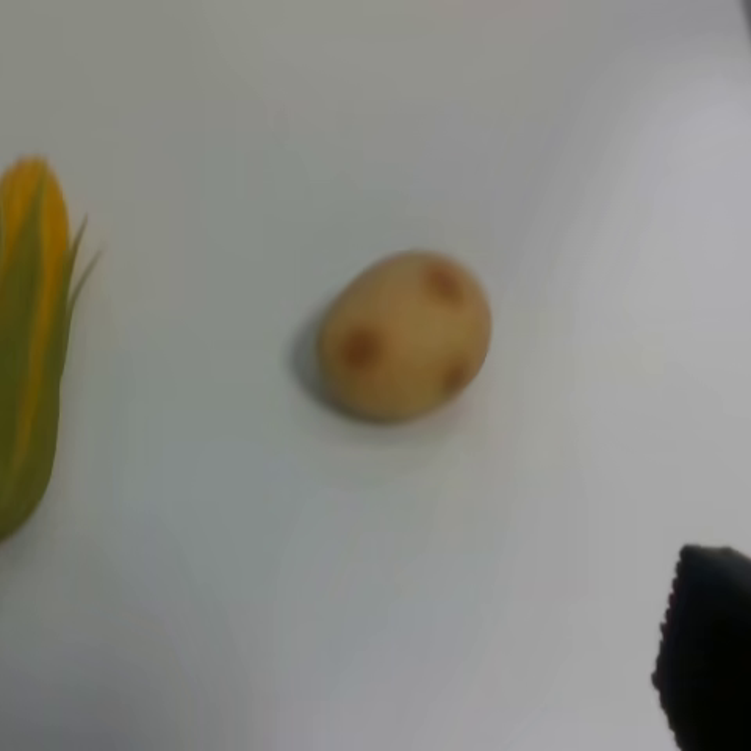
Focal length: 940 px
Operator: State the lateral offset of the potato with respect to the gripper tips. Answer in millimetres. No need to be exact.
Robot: 53 millimetres to the right
